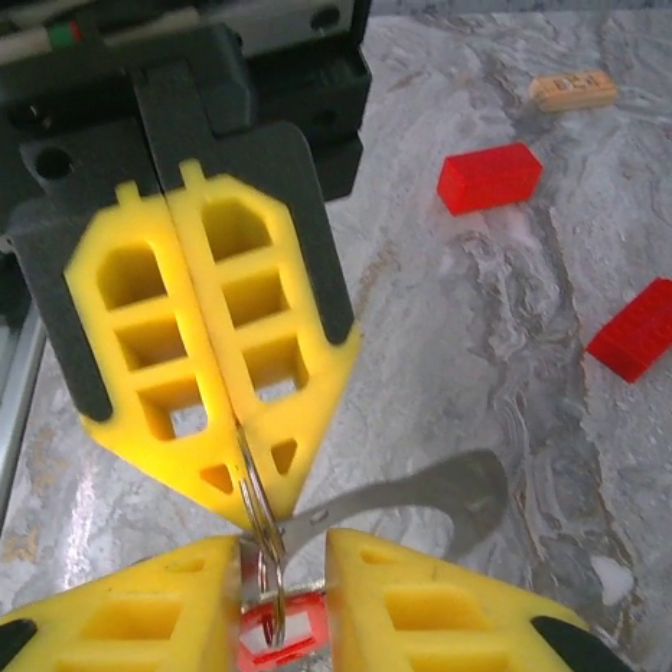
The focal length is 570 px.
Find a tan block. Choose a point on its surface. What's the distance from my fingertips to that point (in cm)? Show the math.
Where the fingertips would meet: pixel (285, 559), depth ≈ 9.3 cm
Tan block: pixel (573, 90), depth ≈ 45.3 cm
Ahead = object depth − fingertip depth = 45.3 − 9.3 = 36.0 cm
Right of the fingertips ≈ 23.8 cm
Down from the fingertips ≈ -24.4 cm
Straight-line distance = √(ahead² + right² + down²) = √(36.0² + 23.8² + (-24.4)²) = 49.6 cm
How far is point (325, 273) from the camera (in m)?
0.098
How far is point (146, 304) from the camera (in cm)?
9.4
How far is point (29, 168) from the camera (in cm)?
10.1
